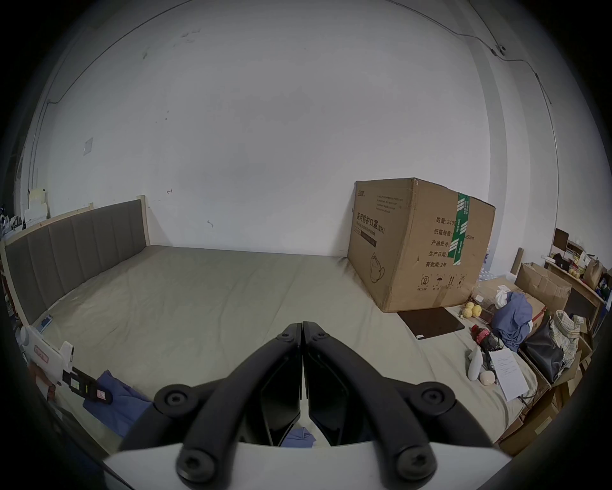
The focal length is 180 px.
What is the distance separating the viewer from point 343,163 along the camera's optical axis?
102.3 centimetres

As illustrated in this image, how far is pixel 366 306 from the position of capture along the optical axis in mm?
663

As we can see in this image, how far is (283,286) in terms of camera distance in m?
0.758

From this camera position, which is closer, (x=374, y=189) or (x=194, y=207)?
(x=374, y=189)

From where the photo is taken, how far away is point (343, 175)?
1048 mm

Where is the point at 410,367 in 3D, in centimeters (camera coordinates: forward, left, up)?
(37.1, -28.9, -33.6)

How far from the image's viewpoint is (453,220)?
51.9 cm

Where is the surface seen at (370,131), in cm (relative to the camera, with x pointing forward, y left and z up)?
(95.9, -41.2, 72.5)

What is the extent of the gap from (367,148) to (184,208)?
1.263 meters

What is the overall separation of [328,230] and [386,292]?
609 millimetres

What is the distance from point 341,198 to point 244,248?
27.82 inches

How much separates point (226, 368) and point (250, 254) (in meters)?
0.786

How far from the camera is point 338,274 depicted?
0.926 m

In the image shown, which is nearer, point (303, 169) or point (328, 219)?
point (303, 169)

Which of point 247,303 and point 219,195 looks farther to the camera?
point 219,195

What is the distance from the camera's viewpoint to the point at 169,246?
3.592ft

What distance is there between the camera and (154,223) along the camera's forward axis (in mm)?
1043

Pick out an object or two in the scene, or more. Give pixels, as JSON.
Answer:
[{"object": "grey padded headboard", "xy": [72, 246]}]
